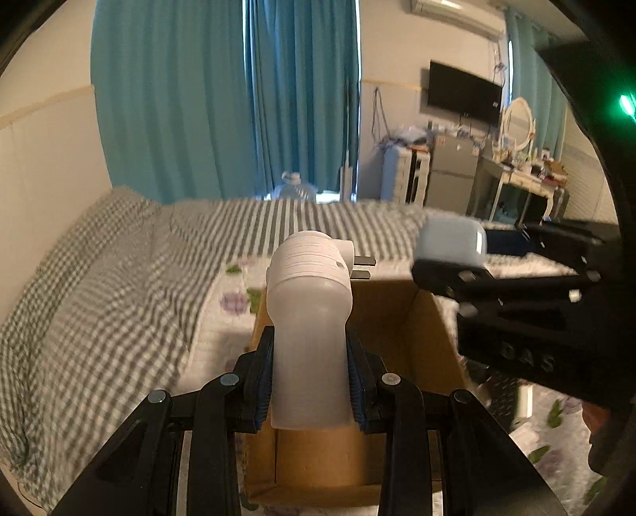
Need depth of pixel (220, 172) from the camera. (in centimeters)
142.4 cm
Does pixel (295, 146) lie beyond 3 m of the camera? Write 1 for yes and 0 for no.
0
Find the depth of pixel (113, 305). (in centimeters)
29.6 cm
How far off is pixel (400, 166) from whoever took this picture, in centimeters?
153.6 cm
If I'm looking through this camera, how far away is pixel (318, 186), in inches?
86.6 in
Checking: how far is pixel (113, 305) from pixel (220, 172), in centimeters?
134.9 cm
